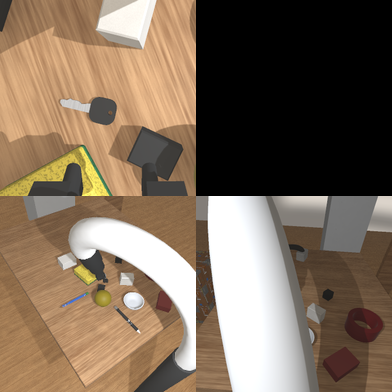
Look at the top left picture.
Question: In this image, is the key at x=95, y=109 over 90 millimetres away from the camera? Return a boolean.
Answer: true

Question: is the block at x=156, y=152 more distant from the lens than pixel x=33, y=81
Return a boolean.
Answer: false

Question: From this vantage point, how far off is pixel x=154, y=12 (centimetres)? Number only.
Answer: 21.2

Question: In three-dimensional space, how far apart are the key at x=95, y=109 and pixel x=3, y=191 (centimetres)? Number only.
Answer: 10.1

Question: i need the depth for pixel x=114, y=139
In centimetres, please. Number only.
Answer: 22.6

